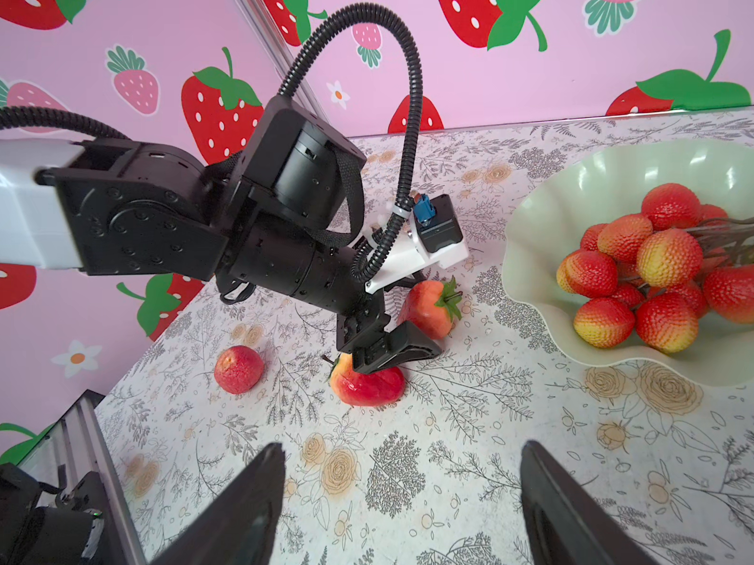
Q: Determine the left-right offset of the large red-yellow fruit @ (743, 291) from the fingertips. In cm, please.
A: right 23.0 cm
Q: Going 30 cm along the direction the fingers point: short of the large red-yellow fruit @ (743, 291) still?
A: no
